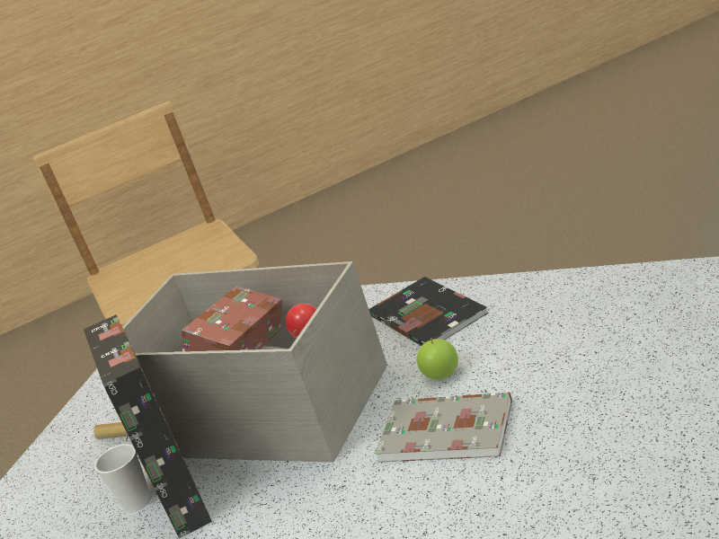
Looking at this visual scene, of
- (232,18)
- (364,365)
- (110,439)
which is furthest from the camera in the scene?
(232,18)

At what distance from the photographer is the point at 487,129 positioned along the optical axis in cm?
437.9

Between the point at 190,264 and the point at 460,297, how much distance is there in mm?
1164

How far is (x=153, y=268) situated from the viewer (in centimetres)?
294.6

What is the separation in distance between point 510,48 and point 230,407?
10.395 ft

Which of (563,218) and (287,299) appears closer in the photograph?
(287,299)

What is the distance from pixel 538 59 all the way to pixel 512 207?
3.787ft

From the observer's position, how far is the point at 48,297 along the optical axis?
4.009 meters

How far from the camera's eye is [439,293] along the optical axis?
1.983 meters

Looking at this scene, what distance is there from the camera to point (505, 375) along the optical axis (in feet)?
5.605

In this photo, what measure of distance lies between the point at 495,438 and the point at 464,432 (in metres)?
0.056

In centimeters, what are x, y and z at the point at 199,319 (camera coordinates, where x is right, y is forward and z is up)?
(-26.8, 171.6, -8.4)

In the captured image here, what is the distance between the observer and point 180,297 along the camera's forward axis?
1918 millimetres

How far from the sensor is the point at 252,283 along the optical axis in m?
1.843

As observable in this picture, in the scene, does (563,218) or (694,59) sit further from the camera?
(694,59)

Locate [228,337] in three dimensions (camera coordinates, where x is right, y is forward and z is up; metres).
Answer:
(-0.214, 1.673, -0.111)

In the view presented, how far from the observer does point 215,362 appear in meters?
1.613
